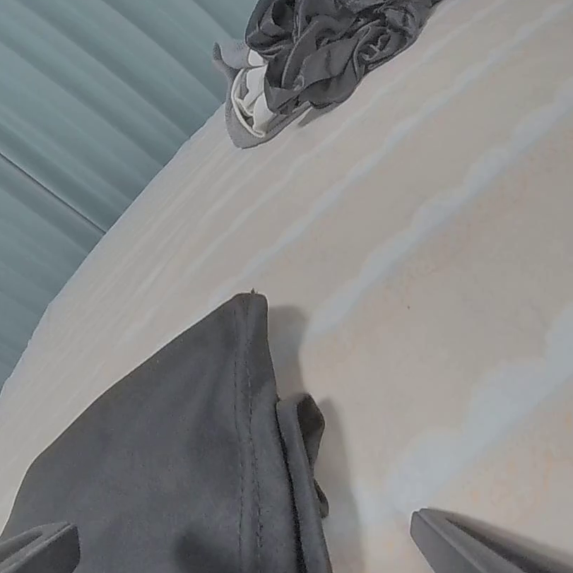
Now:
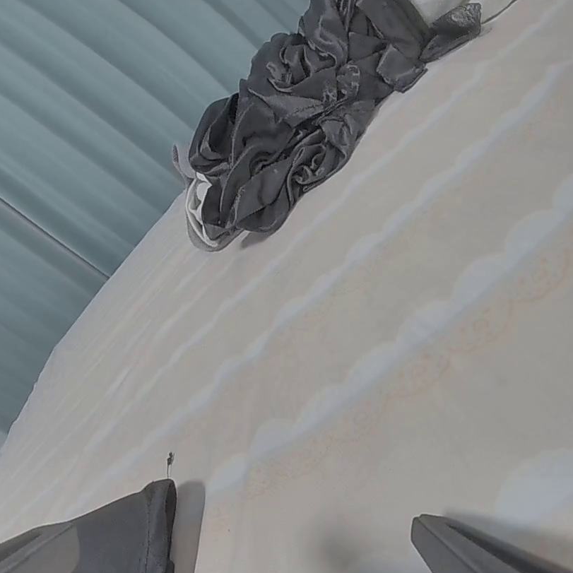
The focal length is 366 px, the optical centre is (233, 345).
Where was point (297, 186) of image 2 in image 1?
[363, 62]
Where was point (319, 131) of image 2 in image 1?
[380, 18]
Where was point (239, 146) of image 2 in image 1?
[303, 23]
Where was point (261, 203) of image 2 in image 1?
[328, 73]
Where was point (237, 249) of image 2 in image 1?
[294, 129]
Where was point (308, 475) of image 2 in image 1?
[500, 214]
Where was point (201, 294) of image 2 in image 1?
[256, 173]
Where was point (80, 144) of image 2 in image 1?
[83, 95]
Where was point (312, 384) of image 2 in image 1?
[460, 158]
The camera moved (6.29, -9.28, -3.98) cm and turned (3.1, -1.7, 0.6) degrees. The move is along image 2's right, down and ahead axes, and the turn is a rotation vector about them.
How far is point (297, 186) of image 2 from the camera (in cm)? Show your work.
In image 1: (363, 62)
Lens distortion: too large to triangulate
Depth by eye ≈ 32.0 cm
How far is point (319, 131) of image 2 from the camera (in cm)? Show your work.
In image 1: (380, 18)
Lens distortion: too large to triangulate
Depth by eye ≈ 31.2 cm
